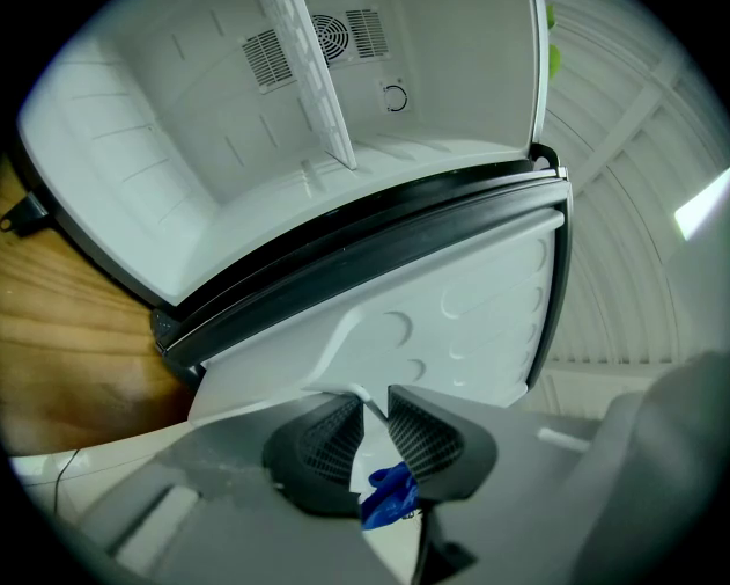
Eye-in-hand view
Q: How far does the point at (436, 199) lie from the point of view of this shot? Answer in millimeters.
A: Approximately 103 millimeters.
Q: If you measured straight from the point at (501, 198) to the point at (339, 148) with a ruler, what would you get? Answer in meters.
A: I get 0.151 meters.
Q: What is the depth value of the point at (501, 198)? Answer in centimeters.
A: About 9.9 centimeters.
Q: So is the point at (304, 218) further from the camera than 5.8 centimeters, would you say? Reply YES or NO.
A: YES
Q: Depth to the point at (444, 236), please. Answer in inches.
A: I'd say 4.1 inches.
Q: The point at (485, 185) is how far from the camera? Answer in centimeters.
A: Close to 10.2 centimeters.
